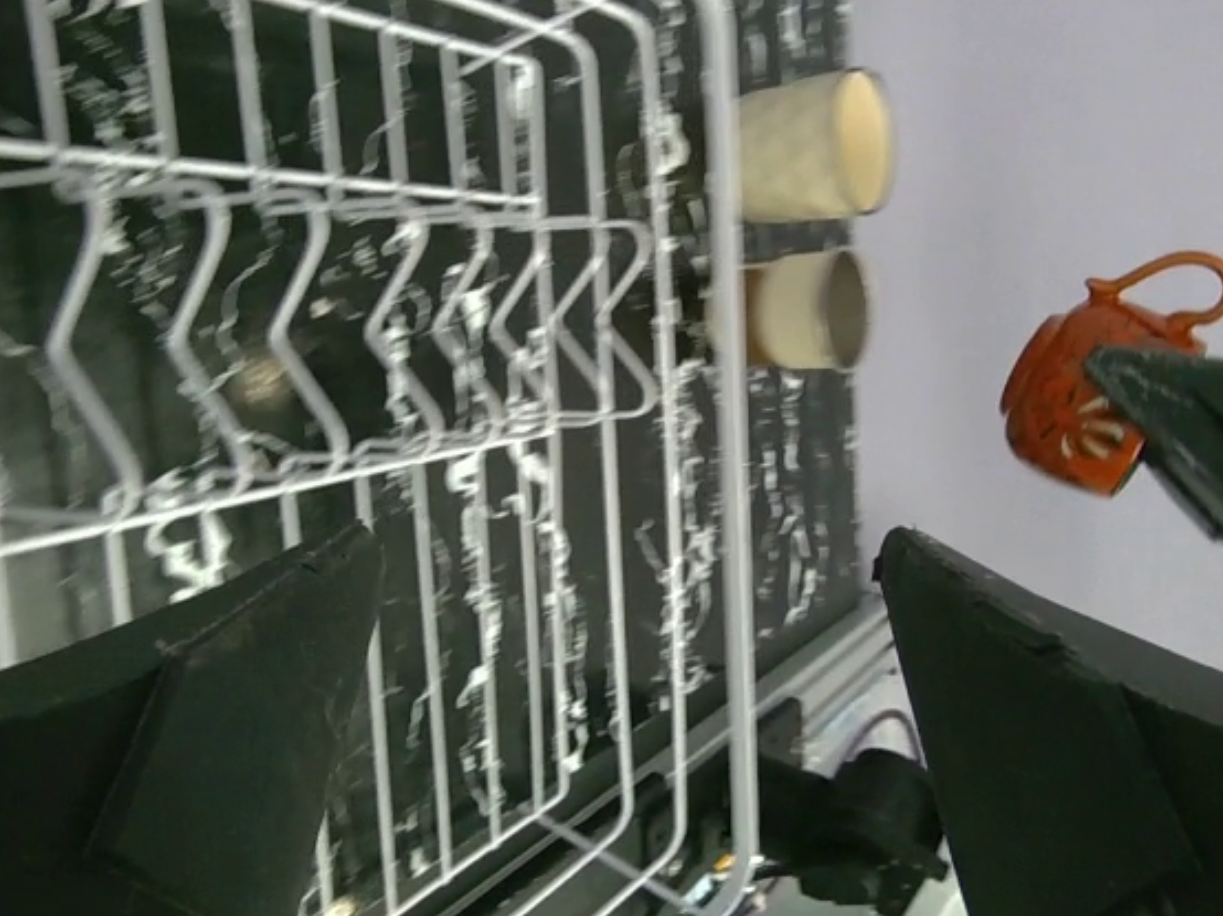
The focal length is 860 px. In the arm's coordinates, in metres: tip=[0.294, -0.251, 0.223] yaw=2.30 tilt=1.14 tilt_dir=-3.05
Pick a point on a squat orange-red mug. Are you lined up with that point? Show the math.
Squat orange-red mug: pixel (1067, 431)
Spot straight below the gripper: (124, 462)
Gap right in the image ≈ 0.262 m
Gap up in the image ≈ 0.011 m
Image right, in the arm's axes = (cos(yaw), sin(yaw)) = (cos(2.30), sin(2.30)) = (-0.666, 0.746)
Image up, in the arm's axes = (-sin(yaw), cos(yaw)) = (-0.746, -0.666)
Move = gap right × image right + gap up × image up = 0.262 × (-0.666, 0.746) + 0.011 × (-0.746, -0.666) = (-0.183, 0.188) m
Goal = tip + move = (0.294, -0.251) + (-0.183, 0.188) = (0.111, -0.063) m
Distance to move = √((-0.183)² + 0.188²) = 0.262 m
Lined up (within 0.02 m)? 0.262 ≥ 0.02, so no
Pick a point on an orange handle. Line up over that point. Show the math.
Orange handle: pixel (1107, 288)
Spot straight below the gripper: (124, 462)
Gap right in the image ≈ 0.287 m
Gap up in the image ≈ 0.071 m
Image right, in the arm's axes = (cos(yaw), sin(yaw)) = (cos(2.30), sin(2.30)) = (-0.666, 0.746)
Image up, in the arm's axes = (-sin(yaw), cos(yaw)) = (-0.746, -0.666)
Move = gap right × image right + gap up × image up = 0.287 × (-0.666, 0.746) + 0.071 × (-0.746, -0.666) = (-0.244, 0.167) m
Goal = tip + move = (0.294, -0.251) + (-0.244, 0.167) = (0.050, -0.084) m
Distance to move = √((-0.244)² + 0.167²) = 0.296 m
Lined up before moving (within 0.02 m)? 0.296 ≥ 0.02, so no
